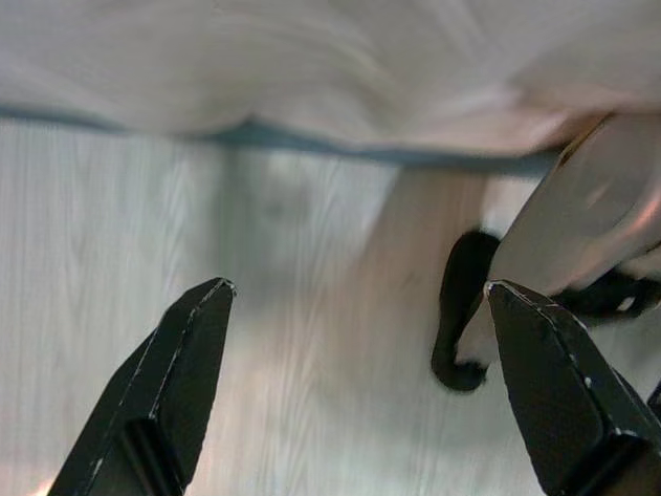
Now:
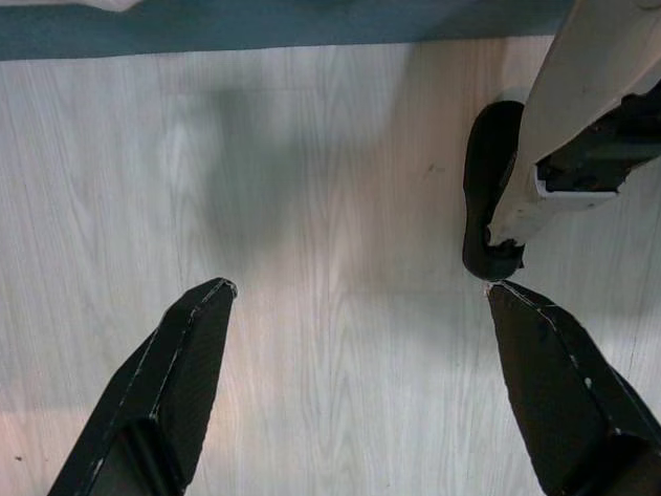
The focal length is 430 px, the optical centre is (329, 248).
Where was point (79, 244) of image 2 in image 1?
[64, 299]
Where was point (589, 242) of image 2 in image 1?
hidden
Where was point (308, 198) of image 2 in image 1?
[293, 289]
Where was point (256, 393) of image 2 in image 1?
[211, 472]
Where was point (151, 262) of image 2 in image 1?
[132, 327]
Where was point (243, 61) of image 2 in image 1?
[252, 158]
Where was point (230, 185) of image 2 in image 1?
[222, 266]
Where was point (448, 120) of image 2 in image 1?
[431, 238]
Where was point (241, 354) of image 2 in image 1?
hidden
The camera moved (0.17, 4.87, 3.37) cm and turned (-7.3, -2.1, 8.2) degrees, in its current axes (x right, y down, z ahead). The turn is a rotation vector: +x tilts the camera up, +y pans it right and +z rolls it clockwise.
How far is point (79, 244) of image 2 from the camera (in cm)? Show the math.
Match in image 1: (64, 299)
Lens distortion: small
With the camera's turn undone = (64, 299) rotated by (7.3, 2.1, -8.2) degrees = (94, 279)
Shift in y = 279 − 244 = 35 px
Pixels from centre = 279 − 248 = 31 px
Depth = (focal length × move down − pixels from centre × move ahead) / shift = (430 × 4.87 − 31 × 3.37) / 35 = (2094.1 − 104.47) / 35 = 1989.63 / 35 = 56.8 cm
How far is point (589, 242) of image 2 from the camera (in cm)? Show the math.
Match in image 1: hidden, so can't triangulate
Estimated depth ≈ 51.3 cm
